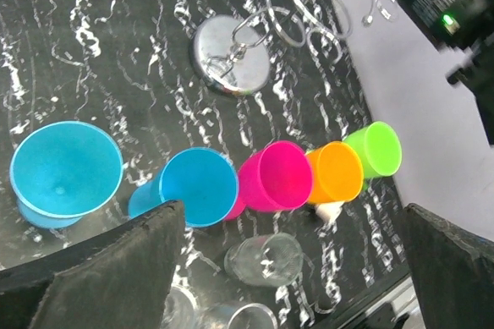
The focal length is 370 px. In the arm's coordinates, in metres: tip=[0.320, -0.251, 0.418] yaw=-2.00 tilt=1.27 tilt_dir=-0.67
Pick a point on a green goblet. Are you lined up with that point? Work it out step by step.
Green goblet: pixel (374, 148)
Where the gripper would land, going straight down: (101, 258)
Offset right in the picture ≈ 0.321 m
Offset up in the picture ≈ 0.168 m
Picture right, in the arm's axes = (cos(yaw), sin(yaw)) = (cos(-2.00), sin(-2.00)) = (-0.416, -0.909)
Picture up, in the arm's axes = (-sin(yaw), cos(yaw)) = (0.909, -0.416)
Move = offset right × picture right + offset up × picture up = 0.321 × (-0.416, -0.909) + 0.168 × (0.909, -0.416) = (0.019, -0.362) m
Goal = tip + move = (0.320, -0.251) + (0.019, -0.362) = (0.339, -0.613) m
Length of the move = √(0.019² + (-0.362)²) = 0.362 m
Lined up (within 0.02 m)? 0.362 ≥ 0.02, so no
